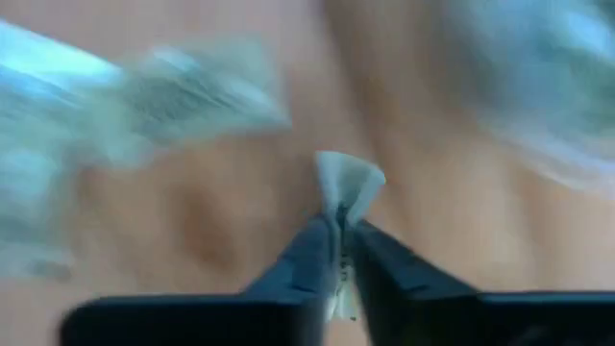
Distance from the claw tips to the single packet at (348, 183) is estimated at 0.016 m.
